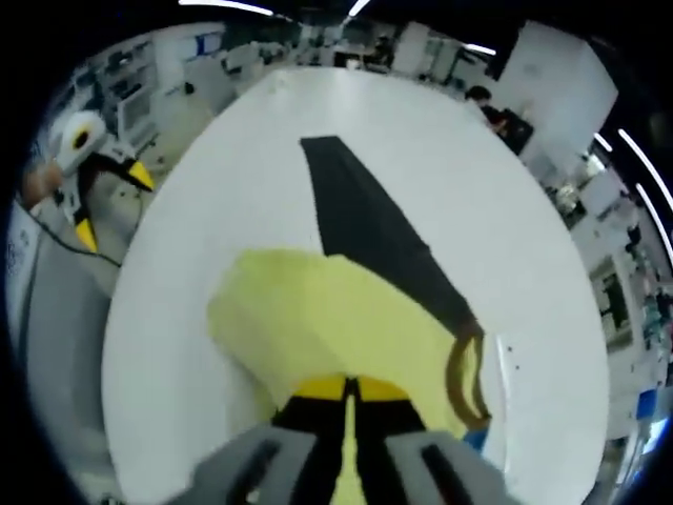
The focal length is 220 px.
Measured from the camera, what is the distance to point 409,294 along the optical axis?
26.5cm

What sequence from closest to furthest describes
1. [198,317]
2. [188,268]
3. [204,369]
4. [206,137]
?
[204,369] → [198,317] → [188,268] → [206,137]

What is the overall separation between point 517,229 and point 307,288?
0.478 meters

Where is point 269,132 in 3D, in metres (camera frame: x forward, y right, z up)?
(0.407, -0.176, 0.318)

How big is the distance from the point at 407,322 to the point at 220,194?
334mm

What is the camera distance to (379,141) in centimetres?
44.2

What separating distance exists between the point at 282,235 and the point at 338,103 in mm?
552

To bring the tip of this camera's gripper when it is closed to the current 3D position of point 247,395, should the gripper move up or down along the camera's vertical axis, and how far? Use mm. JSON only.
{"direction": "down", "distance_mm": 69}

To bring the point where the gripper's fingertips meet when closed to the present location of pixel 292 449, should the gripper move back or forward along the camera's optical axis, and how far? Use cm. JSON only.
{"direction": "back", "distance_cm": 7.8}

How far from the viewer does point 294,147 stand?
38.1 centimetres

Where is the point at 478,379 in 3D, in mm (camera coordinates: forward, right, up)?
(223, 169, -137)

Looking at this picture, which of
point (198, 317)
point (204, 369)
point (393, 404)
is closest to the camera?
point (393, 404)

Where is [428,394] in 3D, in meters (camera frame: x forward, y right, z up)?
(0.205, 0.089, -0.134)

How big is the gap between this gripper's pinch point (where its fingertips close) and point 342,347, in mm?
95

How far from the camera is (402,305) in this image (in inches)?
9.97

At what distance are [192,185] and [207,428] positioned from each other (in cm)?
37.2

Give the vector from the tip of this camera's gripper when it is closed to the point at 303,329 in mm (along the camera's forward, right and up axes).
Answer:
(92, -57, -4)

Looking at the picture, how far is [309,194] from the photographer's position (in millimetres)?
321

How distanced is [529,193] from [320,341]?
79.3 cm

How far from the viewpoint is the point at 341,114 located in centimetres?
50.1

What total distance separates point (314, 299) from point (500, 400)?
0.287 metres

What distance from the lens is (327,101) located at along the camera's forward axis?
54.6 centimetres

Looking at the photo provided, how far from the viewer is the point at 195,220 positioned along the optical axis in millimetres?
268

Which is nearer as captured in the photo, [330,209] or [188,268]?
[188,268]

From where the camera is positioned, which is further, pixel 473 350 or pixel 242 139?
pixel 242 139

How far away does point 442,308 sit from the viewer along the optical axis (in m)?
0.261
